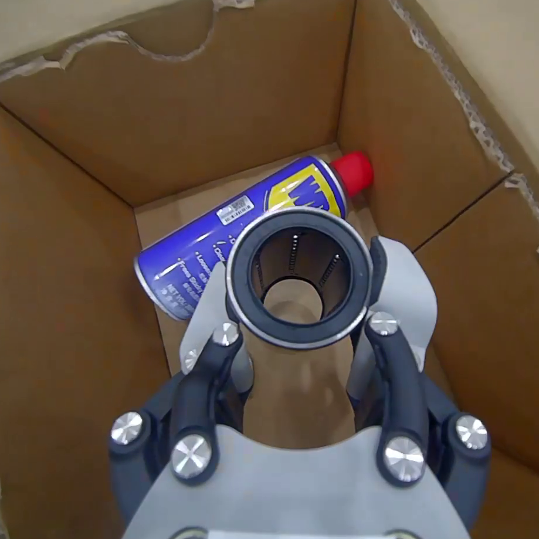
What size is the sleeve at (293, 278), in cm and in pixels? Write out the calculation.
True size: about 5.1 cm
Edges: (226, 278), (372, 278)
Apparent size = 372 - 226 = 146 px
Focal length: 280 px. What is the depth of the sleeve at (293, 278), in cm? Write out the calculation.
Distance from the camera = focal length * true size / apparent size = 280 * 5.1 / 146 = 9.8 cm
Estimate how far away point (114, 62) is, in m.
0.151
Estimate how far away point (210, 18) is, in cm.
14.9
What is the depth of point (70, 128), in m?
0.176
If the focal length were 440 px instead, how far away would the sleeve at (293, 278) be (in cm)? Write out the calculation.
Distance from the camera = focal length * true size / apparent size = 440 * 5.1 / 146 = 15.4 cm
